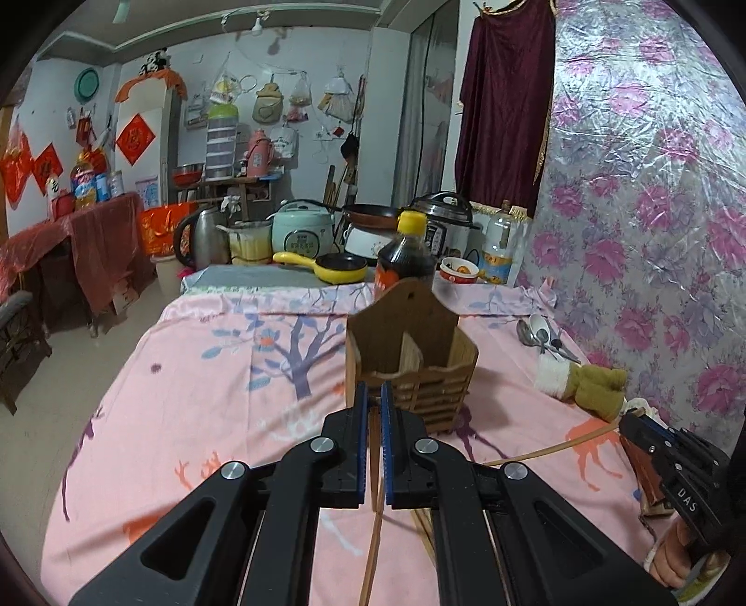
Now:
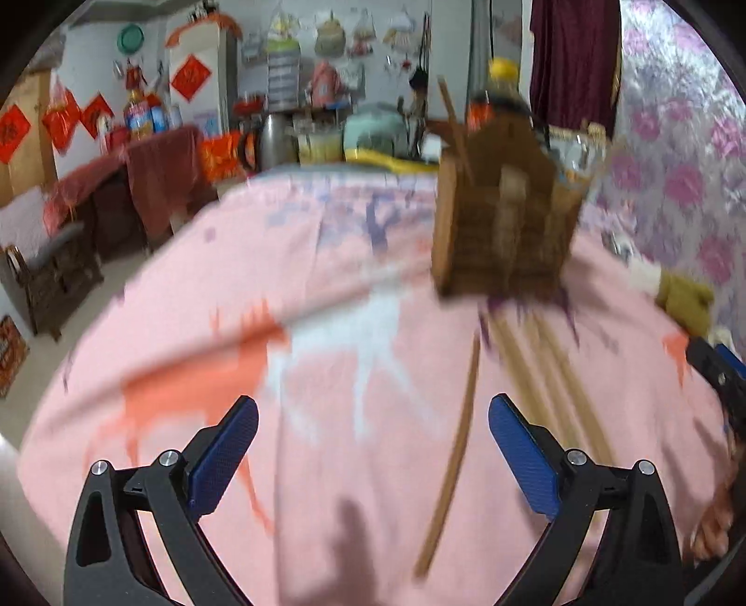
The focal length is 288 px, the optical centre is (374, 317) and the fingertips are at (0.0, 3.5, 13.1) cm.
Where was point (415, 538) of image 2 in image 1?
out of view
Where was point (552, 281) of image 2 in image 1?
[453, 413]
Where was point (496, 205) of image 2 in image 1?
[394, 382]
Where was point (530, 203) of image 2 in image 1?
[425, 374]
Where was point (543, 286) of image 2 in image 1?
[444, 422]
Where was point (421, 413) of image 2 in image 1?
[342, 545]
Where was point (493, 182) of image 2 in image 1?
[396, 346]
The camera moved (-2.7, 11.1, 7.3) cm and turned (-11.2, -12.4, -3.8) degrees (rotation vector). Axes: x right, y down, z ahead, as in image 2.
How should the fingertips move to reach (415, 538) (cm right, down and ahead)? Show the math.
Match in image 1: out of view, so can't triangulate
Estimated depth ≈ 12.7 cm
Right of the camera ≈ 2.3 cm
Down from the camera ≈ 12.6 cm
Offset = (right, down, depth) - fingertips = (2.3, 12.6, 12.7) - (0.0, 3.5, 13.1) = (2.3, 9.1, -0.4) cm
Is that point where the fingertips would close? no
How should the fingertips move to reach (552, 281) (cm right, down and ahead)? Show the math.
Match in image 1: (453, 413)
Lens distortion: too large to triangulate
Estimated depth ≈ 27.6 cm
Right of the camera ≈ 20.0 cm
Down from the camera ≈ -4.1 cm
Offset = (right, down, depth) - fingertips = (20.0, -4.1, 27.6) - (0.0, 3.5, 13.1) = (20.0, -7.6, 14.5) cm
Is that point where the fingertips would close? no
